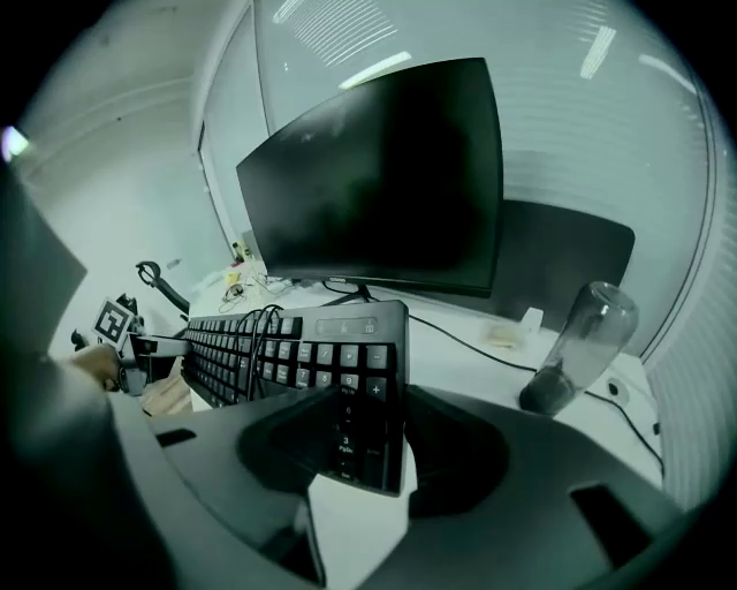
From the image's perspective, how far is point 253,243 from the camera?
1.14 m

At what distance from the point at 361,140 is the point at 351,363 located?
0.31 meters

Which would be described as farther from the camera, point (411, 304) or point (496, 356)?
point (411, 304)

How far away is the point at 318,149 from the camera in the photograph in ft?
0.83

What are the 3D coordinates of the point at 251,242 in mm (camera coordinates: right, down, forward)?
(-914, -423, 1152)

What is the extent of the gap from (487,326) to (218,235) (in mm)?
3058

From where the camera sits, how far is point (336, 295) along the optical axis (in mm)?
556

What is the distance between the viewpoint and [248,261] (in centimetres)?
131.4

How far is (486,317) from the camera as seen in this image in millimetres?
351

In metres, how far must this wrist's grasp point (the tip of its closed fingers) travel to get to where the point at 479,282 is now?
0.25

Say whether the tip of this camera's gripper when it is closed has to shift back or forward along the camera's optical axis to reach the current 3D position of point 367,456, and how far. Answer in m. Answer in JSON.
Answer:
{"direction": "back", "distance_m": 0.024}

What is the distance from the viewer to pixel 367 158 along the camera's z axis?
0.759ft

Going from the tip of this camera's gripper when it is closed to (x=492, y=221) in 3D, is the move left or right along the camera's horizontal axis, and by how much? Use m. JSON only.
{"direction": "right", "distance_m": 0.176}

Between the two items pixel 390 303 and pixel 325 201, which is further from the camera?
pixel 325 201

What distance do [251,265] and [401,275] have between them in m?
1.31

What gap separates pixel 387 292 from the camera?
514mm

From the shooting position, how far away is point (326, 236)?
34.9 cm

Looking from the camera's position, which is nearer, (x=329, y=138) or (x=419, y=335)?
(x=329, y=138)

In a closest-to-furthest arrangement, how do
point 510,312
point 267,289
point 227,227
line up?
point 510,312 → point 267,289 → point 227,227

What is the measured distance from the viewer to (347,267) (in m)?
0.37

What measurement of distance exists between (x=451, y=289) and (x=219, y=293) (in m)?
1.18

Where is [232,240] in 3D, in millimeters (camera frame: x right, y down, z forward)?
(-1821, -755, 1873)

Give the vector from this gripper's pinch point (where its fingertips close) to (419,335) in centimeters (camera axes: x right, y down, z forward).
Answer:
(11.1, 2.8, 24.9)

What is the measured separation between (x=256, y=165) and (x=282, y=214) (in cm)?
15.9

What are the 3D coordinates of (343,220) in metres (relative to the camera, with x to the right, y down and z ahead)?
(-0.051, -0.146, 0.311)

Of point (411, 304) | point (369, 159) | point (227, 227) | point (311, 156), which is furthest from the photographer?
point (227, 227)

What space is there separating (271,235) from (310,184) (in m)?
0.21
